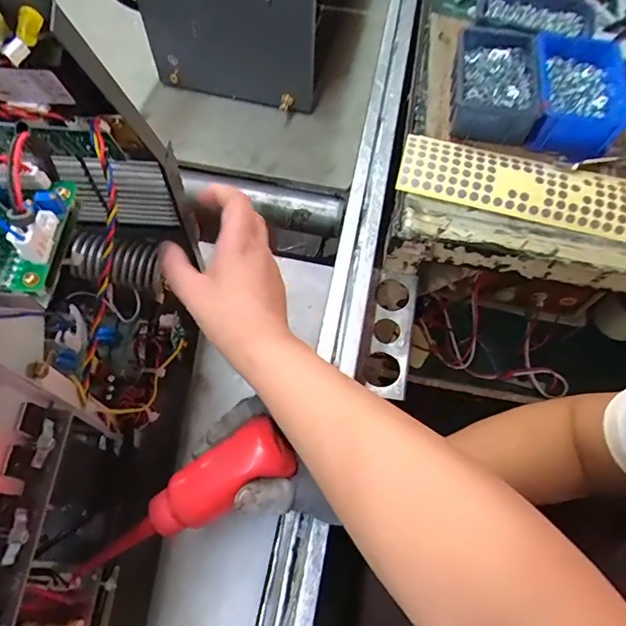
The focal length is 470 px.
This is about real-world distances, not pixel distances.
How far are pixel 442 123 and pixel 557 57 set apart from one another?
0.622 ft

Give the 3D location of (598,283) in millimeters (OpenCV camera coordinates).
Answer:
(309, -32, 505)

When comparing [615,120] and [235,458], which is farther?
[615,120]

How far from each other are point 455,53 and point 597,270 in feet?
1.060

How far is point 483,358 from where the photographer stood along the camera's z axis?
0.876 metres

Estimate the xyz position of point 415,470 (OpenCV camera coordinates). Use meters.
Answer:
(0.044, 0.067, 0.199)

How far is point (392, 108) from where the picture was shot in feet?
2.000

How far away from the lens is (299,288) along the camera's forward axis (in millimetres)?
476

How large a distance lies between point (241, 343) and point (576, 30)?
677mm

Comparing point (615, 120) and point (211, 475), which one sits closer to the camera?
point (211, 475)

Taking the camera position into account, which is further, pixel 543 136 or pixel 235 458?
pixel 543 136

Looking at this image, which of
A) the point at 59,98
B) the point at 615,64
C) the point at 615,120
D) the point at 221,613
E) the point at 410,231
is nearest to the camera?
the point at 59,98

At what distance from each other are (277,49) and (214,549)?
50.5 cm

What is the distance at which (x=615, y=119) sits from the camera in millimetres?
551

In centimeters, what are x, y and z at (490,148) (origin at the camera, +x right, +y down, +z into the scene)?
(20.8, -19.2, 54.5)

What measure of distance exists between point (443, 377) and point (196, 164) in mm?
574

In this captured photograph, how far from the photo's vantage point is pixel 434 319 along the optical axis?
87.7 centimetres

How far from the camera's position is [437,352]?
870mm

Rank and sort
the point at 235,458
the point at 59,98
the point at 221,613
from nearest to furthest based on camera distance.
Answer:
the point at 59,98 → the point at 235,458 → the point at 221,613

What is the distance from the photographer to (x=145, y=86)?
605mm

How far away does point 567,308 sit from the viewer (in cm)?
90.3

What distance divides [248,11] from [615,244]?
0.465 m

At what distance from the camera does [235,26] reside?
1.654 ft
